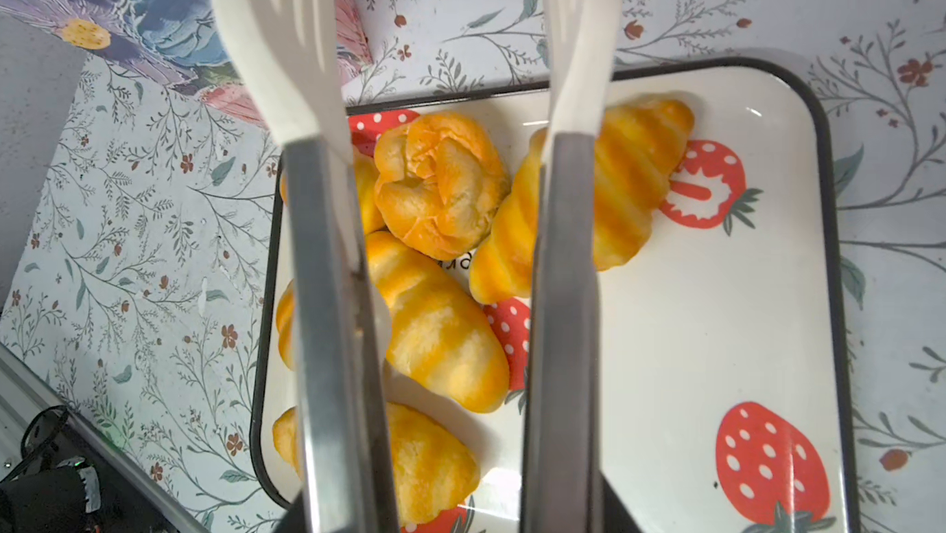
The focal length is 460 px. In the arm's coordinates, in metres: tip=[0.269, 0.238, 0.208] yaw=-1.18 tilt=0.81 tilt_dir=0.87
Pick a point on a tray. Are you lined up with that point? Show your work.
Tray: at (721, 310)
Spot straight below the gripper: (599, 370)
Gap right in the picture: about 0.064 m
Gap up in the picture: about 0.030 m
Picture right, in the arm's axes = (cos(yaw), sin(yaw)) = (cos(-1.18), sin(-1.18)) = (0.381, -0.925)
Picture up, in the arm's axes = (-sin(yaw), cos(yaw)) = (0.925, 0.381)
Move = gap right * picture right + gap up * picture up = 0.064 * (0.381, -0.925) + 0.030 * (0.925, 0.381) = (0.052, -0.048) m
New position = tip + move = (0.269, 0.238) + (0.052, -0.048) = (0.321, 0.190) m
Distance to move = sqrt(0.052^2 + (-0.048)^2) = 0.071 m
Lined up (within 0.02 m)? 0.071 >= 0.02, so no
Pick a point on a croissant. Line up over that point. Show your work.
Croissant: at (648, 124)
Spot straight below the gripper: (599, 370)
Gap right in the picture: about 0.040 m
Gap up in the picture: about 0.118 m
Picture right, in the arm's axes = (cos(yaw), sin(yaw)) = (cos(-1.18), sin(-1.18)) = (0.381, -0.925)
Picture up, in the arm's axes = (-sin(yaw), cos(yaw)) = (0.925, 0.381)
Move = gap right * picture right + gap up * picture up = 0.040 * (0.381, -0.925) + 0.118 * (0.925, 0.381) = (0.124, 0.008) m
New position = tip + move = (0.269, 0.238) + (0.124, 0.008) = (0.393, 0.246) m
Distance to move = sqrt(0.124^2 + 0.008^2) = 0.124 m
Lined up before moving (within 0.02 m)? 0.124 >= 0.02, so no
